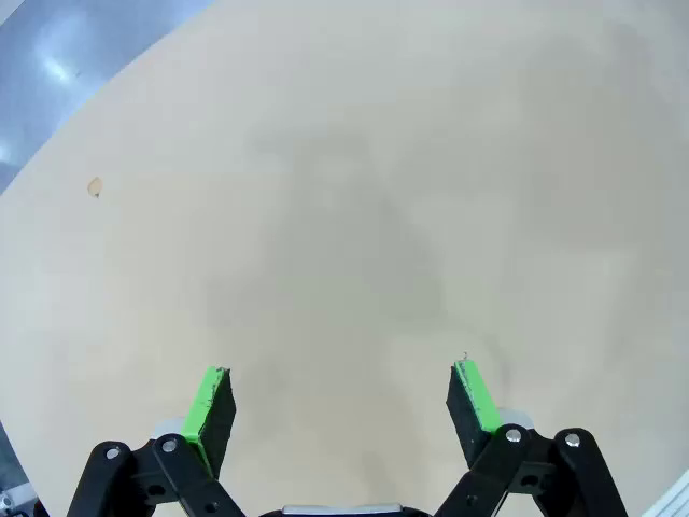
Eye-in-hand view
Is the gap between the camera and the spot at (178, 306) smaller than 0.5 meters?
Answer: Yes
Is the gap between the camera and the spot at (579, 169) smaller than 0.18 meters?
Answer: No
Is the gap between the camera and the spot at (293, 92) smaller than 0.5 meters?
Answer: Yes
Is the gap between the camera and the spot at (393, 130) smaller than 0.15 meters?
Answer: No
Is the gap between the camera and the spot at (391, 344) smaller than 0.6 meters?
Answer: Yes
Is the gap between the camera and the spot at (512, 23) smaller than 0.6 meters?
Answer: Yes
